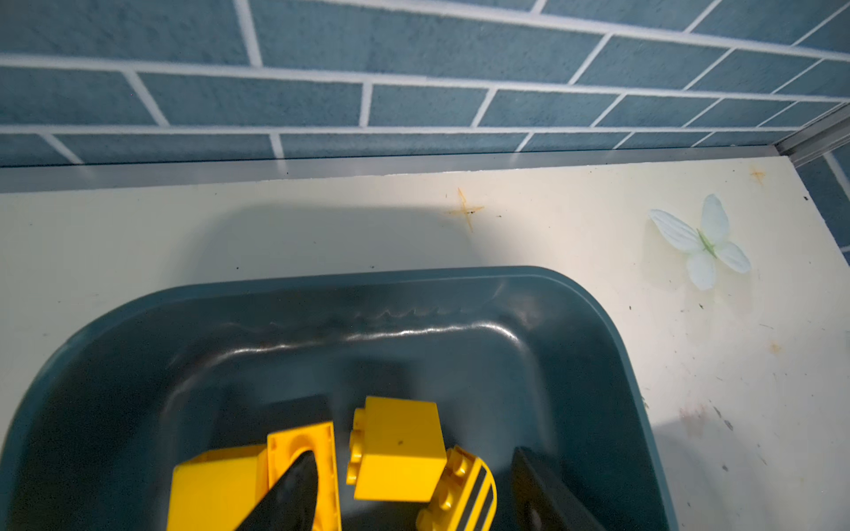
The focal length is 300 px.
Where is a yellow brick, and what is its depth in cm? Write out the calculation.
Pixel: (396, 465)
Edges: (349, 446), (445, 455)
Apparent size = sqrt((445 - 349)^2 + (455 - 446)^2) = 96 px
Real size: about 4.7 cm
Depth = focal length * real size / apparent size = 300 * 4.7 / 96 = 14.7 cm
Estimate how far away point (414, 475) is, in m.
0.137
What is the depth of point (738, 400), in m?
0.250
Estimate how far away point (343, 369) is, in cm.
17.7
